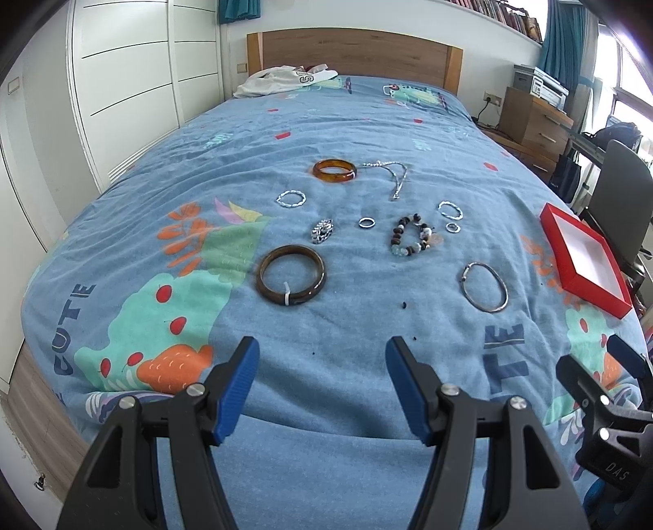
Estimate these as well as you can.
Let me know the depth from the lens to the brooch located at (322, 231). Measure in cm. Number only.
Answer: 30.7
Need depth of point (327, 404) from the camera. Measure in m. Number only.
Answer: 0.174
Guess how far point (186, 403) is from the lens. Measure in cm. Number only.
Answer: 6.4
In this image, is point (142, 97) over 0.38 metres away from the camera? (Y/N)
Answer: Y
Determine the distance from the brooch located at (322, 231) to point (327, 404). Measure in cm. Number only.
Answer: 20.3
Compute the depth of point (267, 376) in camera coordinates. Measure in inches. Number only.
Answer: 7.4
